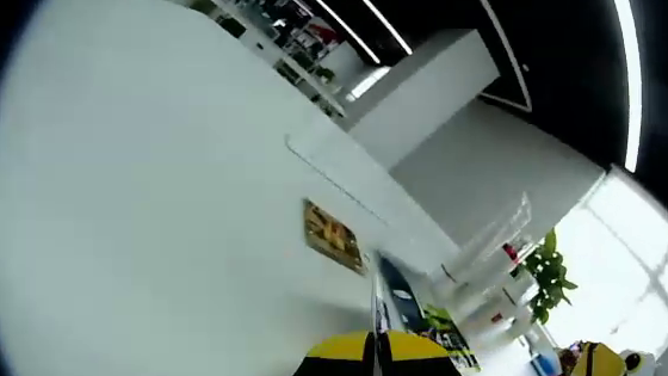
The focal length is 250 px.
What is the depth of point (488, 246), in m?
0.315
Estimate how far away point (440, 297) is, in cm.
31.9
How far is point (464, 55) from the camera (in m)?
2.349
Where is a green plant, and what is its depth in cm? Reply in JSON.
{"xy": [551, 272], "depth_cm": 71.4}
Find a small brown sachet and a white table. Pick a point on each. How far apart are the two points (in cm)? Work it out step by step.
Small brown sachet: pixel (334, 236), depth: about 22.6 cm
White table: pixel (158, 214), depth: about 9.1 cm
Offset across the image: about 7.4 cm
Depth offset = 22.6 - 9.1 = 13.5 cm
Total distance = sqrt(offset across the image^2 + depth offset^2) = sqrt(7.4^2 + 13.5^2) = 15.4 cm
